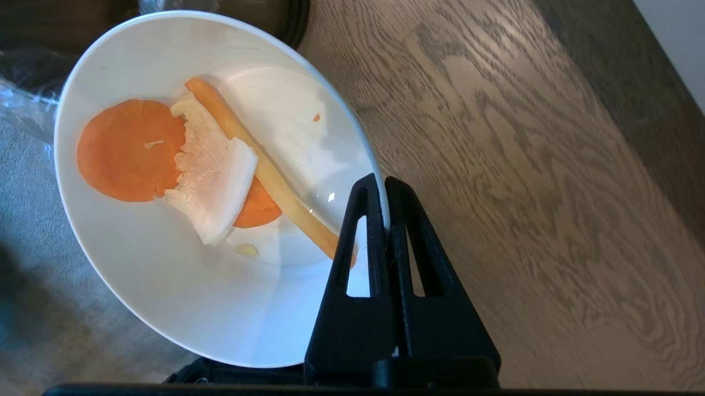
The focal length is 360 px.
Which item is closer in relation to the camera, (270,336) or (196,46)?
(196,46)

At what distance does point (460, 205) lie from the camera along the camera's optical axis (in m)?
0.59

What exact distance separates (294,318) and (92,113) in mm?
107

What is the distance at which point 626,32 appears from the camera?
457mm

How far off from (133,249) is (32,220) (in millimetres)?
822

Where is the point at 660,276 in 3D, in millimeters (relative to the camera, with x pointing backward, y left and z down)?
(-593, -518, 133)

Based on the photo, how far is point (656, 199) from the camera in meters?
0.54

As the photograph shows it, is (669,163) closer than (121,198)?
No

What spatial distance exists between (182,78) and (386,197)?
3.55 inches

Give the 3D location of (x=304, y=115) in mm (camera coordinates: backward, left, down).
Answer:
(-140, 19, -33)

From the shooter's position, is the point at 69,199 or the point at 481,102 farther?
the point at 481,102

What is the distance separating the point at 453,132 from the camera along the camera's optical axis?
541mm

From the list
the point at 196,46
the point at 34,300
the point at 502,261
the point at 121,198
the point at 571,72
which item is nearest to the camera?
the point at 196,46

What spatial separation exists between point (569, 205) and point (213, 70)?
58.9 centimetres

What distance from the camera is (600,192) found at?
1.797 feet

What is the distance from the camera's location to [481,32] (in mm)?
481

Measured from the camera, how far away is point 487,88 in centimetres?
50.9

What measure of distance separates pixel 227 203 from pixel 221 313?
48 mm

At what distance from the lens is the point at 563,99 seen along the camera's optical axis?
0.50 m

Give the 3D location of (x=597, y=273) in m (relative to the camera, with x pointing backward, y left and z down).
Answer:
(-0.606, -0.421, 0.131)

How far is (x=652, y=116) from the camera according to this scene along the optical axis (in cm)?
49.3

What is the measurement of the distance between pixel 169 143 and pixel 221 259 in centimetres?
5.7

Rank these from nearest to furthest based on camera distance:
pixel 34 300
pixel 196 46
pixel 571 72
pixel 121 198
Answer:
1. pixel 196 46
2. pixel 121 198
3. pixel 571 72
4. pixel 34 300
